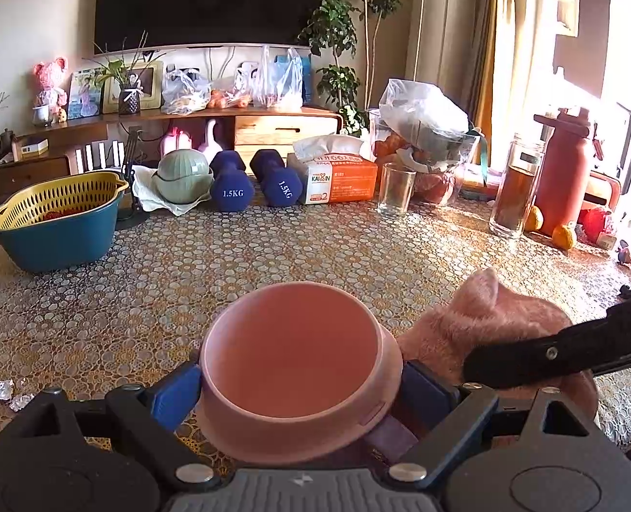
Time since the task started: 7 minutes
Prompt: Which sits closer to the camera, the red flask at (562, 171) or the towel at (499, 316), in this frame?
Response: The towel

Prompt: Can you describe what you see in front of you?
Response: My gripper is around a pink bowl-like container over a table with a patterned cover, with dumbbells, a tissue box, a basket, a red flask and other household items further back.

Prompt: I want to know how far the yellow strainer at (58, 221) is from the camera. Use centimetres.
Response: Approx. 29.9 cm

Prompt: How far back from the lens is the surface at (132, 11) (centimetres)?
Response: Approx. 133.2 cm

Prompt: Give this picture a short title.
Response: Gripper and Pink Container on a Table

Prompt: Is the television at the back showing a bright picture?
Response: No, its screen is dark.

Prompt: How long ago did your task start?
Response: 7 minutes ago

